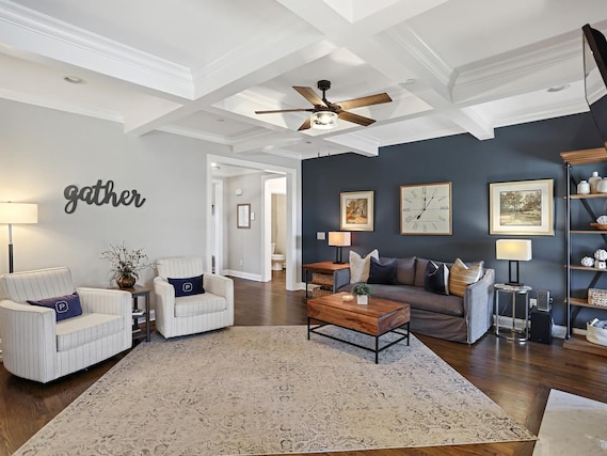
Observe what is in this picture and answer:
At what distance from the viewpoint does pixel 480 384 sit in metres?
2.90

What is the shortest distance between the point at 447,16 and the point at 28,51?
283 cm

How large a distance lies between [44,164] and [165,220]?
1.52 metres

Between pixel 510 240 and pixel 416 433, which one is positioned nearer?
pixel 416 433

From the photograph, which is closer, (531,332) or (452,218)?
(531,332)

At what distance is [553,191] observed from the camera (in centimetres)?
406

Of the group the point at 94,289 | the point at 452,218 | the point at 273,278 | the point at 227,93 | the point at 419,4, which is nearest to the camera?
the point at 419,4

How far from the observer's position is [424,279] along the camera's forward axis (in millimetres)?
4711

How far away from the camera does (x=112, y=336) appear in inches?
134

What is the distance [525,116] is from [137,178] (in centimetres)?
497

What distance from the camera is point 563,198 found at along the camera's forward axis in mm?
3994

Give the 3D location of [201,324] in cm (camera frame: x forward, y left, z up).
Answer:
(410, 119, -112)

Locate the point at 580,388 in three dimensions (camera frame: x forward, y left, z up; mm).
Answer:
(2833, -2306, -1330)

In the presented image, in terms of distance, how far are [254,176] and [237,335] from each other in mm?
4655

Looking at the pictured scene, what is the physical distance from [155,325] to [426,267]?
3.63m

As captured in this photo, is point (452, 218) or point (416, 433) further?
point (452, 218)

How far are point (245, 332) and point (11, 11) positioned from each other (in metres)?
3.53

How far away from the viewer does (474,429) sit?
228 cm

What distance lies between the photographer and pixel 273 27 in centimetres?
243

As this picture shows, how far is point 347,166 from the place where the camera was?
20.6ft

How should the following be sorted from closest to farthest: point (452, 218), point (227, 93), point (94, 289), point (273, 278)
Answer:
point (227, 93), point (94, 289), point (452, 218), point (273, 278)

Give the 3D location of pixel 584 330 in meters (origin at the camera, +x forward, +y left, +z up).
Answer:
(3.91, -3.22, -1.18)

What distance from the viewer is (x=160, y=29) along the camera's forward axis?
8.23 feet
